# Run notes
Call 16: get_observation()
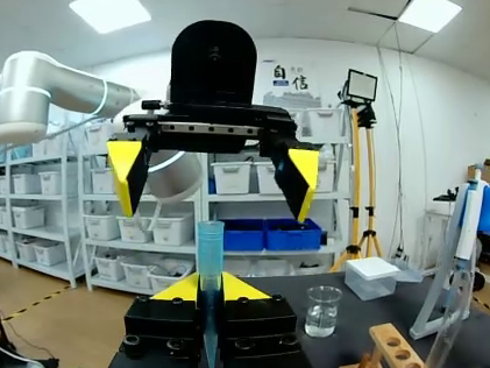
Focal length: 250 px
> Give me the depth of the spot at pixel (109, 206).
around 2.40 meters
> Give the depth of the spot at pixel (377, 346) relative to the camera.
around 0.22 meters
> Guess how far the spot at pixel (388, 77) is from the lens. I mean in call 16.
around 2.31 meters
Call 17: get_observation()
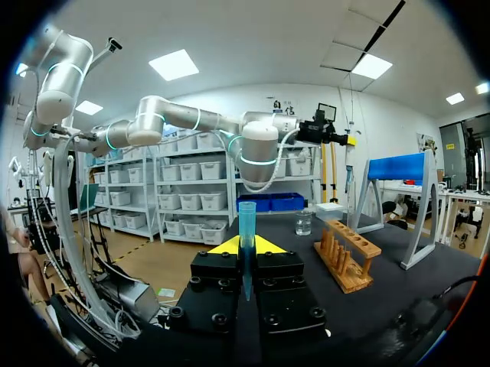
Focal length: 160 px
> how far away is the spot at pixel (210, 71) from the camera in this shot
around 2.10 meters
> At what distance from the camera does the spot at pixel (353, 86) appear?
around 2.24 meters
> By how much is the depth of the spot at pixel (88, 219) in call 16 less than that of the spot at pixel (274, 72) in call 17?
0.30 meters
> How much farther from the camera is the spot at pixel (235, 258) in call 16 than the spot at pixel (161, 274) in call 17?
0.86 meters
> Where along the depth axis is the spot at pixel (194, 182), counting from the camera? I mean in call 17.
around 2.07 meters
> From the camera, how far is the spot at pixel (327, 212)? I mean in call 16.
around 2.31 meters
